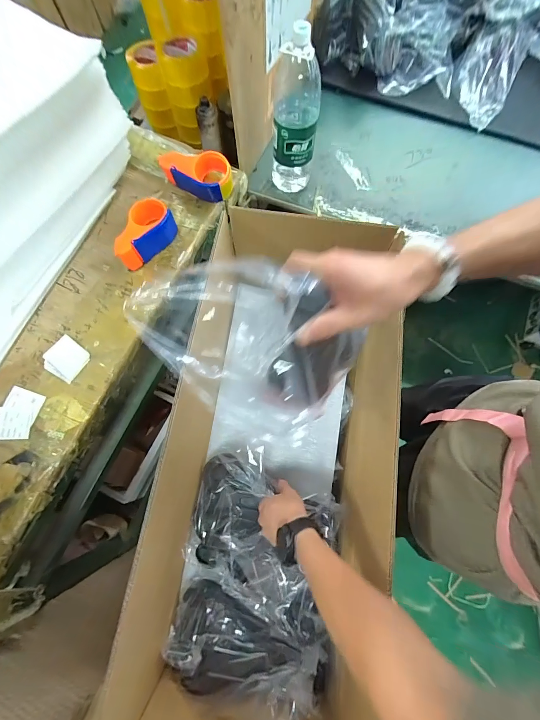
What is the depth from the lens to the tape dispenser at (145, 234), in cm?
67.3
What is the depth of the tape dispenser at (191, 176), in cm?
71.7
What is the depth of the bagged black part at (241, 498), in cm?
58.1
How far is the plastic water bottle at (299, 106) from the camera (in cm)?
73.1
